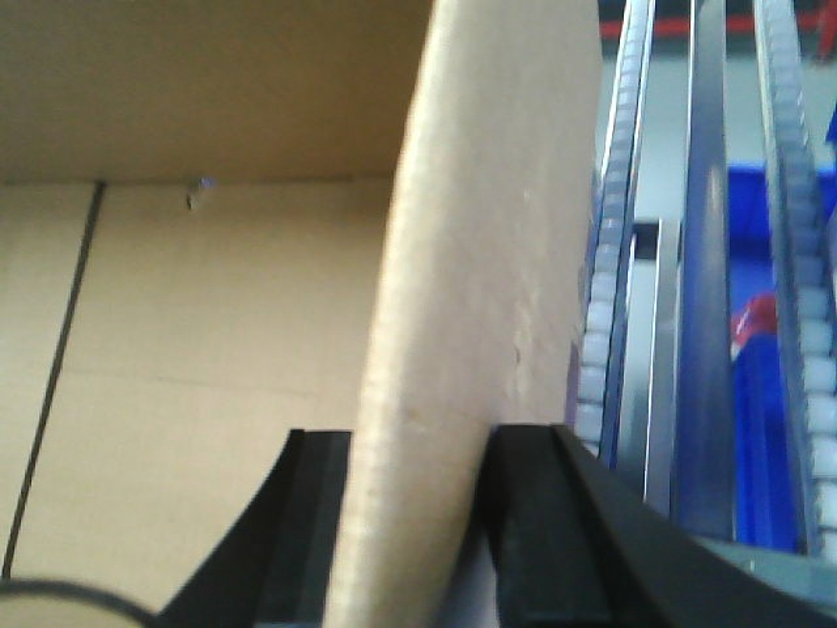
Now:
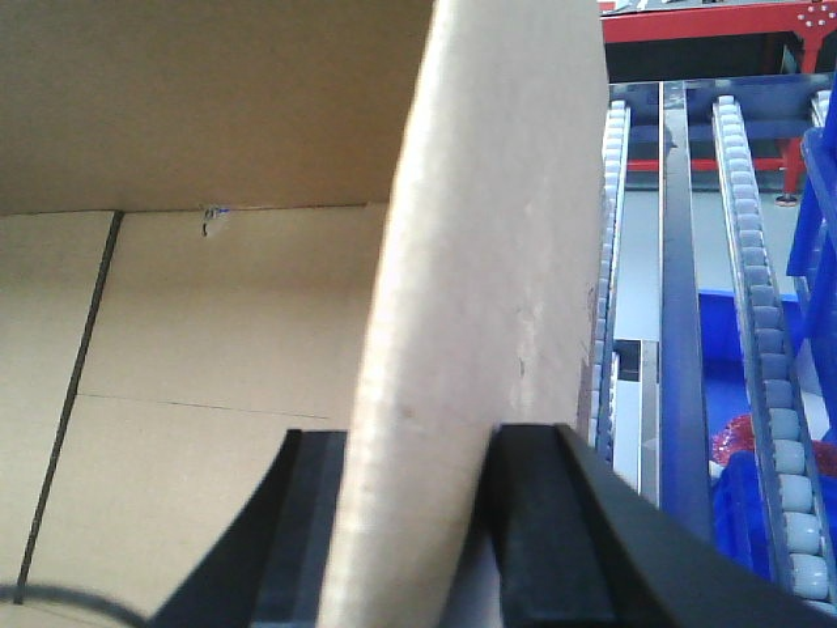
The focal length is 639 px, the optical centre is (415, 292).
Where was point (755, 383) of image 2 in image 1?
[782, 264]
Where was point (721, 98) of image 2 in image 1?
out of view
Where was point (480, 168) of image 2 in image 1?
moved
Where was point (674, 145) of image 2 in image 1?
[706, 1]
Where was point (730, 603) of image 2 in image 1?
on the gripper
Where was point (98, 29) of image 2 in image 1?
out of view
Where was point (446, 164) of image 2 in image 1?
moved
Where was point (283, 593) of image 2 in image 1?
on the gripper
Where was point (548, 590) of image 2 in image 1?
on the gripper
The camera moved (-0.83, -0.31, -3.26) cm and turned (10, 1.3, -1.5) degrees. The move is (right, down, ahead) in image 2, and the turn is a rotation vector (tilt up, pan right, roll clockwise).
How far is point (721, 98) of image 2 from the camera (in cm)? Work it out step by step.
Same point in image 1: out of view, so can't triangulate
Depth by eye ≈ 89.3 cm
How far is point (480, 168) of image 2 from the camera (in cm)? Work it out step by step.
Same point in image 1: it moved, so can't triangulate
Depth by eye ≈ 10.2 cm
